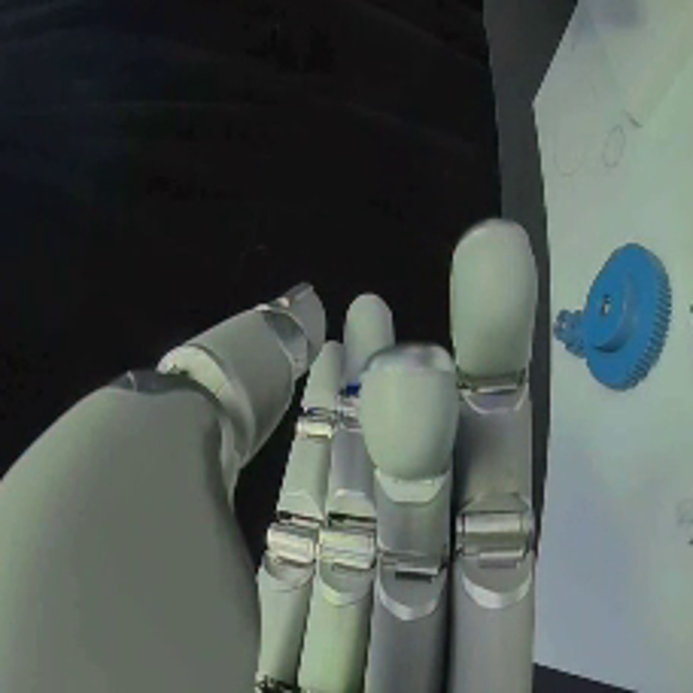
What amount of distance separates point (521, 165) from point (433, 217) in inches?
13.33

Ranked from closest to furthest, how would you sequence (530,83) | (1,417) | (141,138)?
(530,83) → (1,417) → (141,138)

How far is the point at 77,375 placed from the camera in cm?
56.0

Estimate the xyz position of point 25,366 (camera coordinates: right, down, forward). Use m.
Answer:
(-0.530, 0.005, 0.553)

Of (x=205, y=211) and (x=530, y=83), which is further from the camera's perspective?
(x=205, y=211)

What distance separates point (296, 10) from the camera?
2.825 feet

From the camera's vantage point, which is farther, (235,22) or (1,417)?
(235,22)

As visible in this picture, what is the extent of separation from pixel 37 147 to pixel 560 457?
3.243 ft

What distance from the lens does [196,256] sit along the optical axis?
64.6cm

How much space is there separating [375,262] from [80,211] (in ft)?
1.755

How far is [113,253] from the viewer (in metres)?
0.633

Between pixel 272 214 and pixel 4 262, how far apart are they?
521 millimetres

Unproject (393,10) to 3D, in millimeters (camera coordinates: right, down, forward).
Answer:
(145, -621, 890)

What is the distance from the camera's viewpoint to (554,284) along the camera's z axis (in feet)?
0.999

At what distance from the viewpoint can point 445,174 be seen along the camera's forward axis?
755mm

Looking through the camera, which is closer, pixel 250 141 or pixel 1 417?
pixel 1 417

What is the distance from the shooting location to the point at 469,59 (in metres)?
0.866

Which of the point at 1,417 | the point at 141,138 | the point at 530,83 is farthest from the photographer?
the point at 141,138

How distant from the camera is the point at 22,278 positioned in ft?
1.979

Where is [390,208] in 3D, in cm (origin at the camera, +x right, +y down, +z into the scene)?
(8.0, -18.9, 71.8)

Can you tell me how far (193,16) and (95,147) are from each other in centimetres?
36.3

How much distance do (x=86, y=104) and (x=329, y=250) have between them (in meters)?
0.602

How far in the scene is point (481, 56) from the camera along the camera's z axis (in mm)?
883
